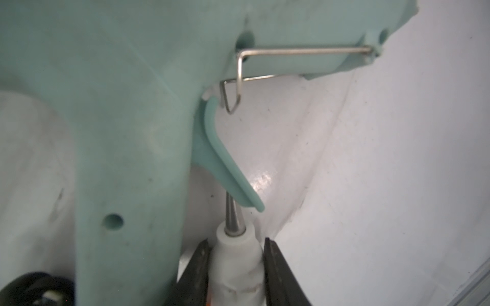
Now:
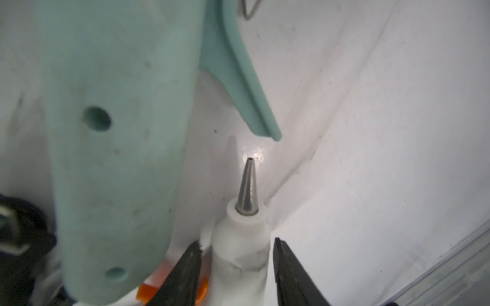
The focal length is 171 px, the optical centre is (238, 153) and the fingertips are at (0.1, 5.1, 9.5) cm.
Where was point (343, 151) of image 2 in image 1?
[330, 196]
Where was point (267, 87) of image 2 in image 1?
[252, 156]
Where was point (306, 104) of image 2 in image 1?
[289, 163]
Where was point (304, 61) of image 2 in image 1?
[281, 131]
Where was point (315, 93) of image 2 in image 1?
[295, 153]
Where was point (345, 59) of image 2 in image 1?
[316, 123]
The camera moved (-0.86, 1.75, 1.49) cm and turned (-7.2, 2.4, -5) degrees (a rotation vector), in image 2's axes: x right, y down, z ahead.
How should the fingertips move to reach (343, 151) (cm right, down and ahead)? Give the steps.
Match in image 1: (330, 196)
Lens distortion: small, but non-square pixels can throw off triangulation
Estimated depth ~ 9.9 cm
Right of the camera = (x - centre x) * depth / focal length = (343 - 238) * 9.9 / 171 = 6.1 cm
Down from the camera = (y - centre y) * depth / focal length = (151 - 153) * 9.9 / 171 = -0.1 cm
From the fingertips = (right, down, depth) - fingertips = (6.1, -0.1, 9.9) - (0.1, 5.1, 9.5) = (6.0, -5.2, 0.4) cm
Would the fingertips close on that exact spot? no
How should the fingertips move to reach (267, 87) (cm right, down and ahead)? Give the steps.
Match in image 1: (252, 156)
Lens distortion: small, but non-square pixels can throw off triangulation
Estimated depth ~ 7.5 cm
Right of the camera ~ 1.2 cm
Down from the camera ~ -2.7 cm
From the fingertips = (right, down, depth) - fingertips = (1.2, -2.7, 7.5) - (0.1, 5.1, 9.5) = (1.1, -7.8, -2.0) cm
Would the fingertips close on that exact spot? no
